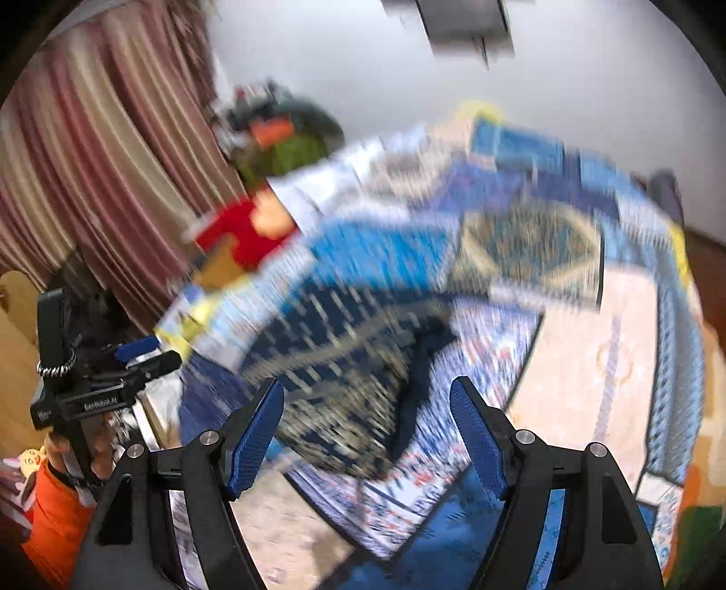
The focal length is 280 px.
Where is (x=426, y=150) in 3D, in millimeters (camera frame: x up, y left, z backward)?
(422, -164, -660)

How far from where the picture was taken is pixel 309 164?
157.0cm

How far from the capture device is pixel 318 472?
23.7 cm

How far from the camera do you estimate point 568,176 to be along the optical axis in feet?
1.592

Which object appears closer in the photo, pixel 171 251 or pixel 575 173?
pixel 575 173

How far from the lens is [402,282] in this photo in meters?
0.463

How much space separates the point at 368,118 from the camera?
1418 millimetres

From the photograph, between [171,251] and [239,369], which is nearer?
[239,369]

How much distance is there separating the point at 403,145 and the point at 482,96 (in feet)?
2.830

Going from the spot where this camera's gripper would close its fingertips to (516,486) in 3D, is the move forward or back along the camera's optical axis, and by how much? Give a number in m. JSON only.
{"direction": "back", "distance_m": 0.076}

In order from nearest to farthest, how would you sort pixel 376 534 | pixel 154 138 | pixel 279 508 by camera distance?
pixel 376 534, pixel 279 508, pixel 154 138

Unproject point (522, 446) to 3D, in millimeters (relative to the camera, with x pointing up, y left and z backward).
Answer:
(-42, -46, -66)

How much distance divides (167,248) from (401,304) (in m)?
1.641

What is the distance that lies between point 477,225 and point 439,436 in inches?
13.39

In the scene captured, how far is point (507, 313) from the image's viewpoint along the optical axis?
309mm

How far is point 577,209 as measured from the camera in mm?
356

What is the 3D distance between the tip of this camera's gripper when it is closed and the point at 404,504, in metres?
0.123

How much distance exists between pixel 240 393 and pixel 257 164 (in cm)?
153.7

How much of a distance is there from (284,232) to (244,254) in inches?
4.43

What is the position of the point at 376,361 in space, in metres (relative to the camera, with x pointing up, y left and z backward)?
(-0.051, -0.010, -0.259)

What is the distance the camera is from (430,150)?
0.655m

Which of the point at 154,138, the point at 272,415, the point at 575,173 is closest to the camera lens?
the point at 272,415

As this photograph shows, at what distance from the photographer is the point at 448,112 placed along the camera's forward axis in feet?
3.945

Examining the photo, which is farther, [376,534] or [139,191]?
[139,191]

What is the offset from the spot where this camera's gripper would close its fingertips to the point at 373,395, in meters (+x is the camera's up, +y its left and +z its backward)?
(-0.040, -0.005, -0.105)

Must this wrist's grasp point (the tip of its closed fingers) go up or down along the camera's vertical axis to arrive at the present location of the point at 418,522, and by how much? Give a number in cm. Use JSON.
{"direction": "down", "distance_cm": 11.5}

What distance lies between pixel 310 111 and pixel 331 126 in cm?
18.7
